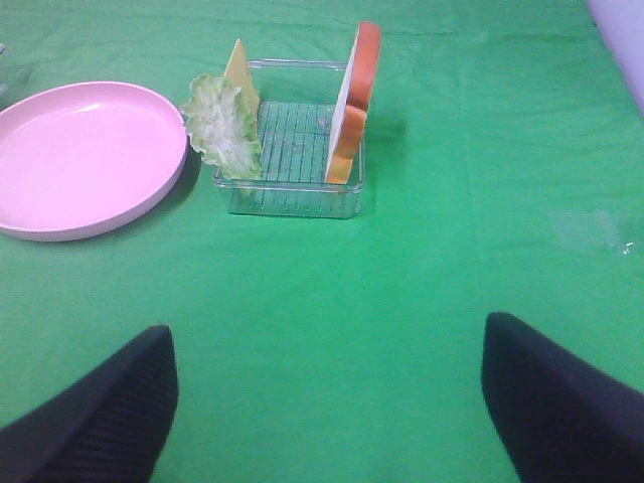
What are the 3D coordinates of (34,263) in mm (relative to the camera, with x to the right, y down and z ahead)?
(-244, 34, 430)

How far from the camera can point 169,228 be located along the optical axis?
17.89 inches

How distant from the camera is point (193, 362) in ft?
1.225

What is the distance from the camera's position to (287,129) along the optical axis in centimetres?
54.5

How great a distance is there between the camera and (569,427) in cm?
8.5

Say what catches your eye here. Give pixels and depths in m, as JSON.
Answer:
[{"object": "empty round pink plate", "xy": [86, 152], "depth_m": 0.504}, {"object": "yellow cheese square", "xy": [238, 67], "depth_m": 0.512}]

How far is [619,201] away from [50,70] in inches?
25.22

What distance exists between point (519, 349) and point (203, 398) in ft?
0.986

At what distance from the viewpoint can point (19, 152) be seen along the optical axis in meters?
0.501

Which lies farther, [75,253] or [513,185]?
[513,185]

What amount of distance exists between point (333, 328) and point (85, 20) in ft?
1.855

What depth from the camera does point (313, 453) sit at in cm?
33.3

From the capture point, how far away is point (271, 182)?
43.6 centimetres

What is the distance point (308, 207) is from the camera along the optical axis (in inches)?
18.07

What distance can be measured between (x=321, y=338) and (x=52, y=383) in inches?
7.67

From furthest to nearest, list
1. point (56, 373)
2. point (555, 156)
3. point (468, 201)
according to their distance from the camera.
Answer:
point (555, 156) → point (468, 201) → point (56, 373)

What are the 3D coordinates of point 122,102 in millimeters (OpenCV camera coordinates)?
(-217, -131, 548)

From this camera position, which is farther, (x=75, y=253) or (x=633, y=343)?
(x=75, y=253)
